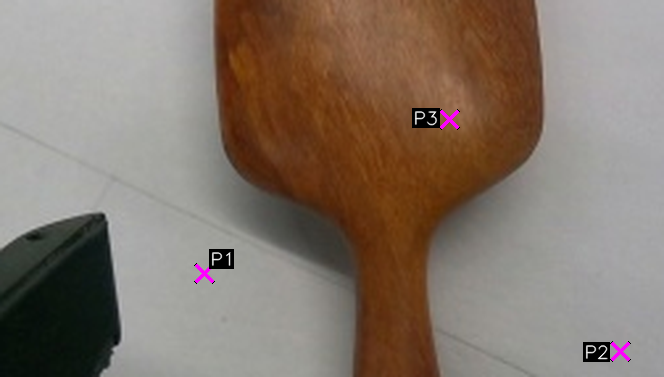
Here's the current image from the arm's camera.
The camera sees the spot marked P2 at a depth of 15.1 centimeters.
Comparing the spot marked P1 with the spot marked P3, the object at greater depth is the spot marked P1.
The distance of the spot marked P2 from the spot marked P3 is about 8.0 centimeters.
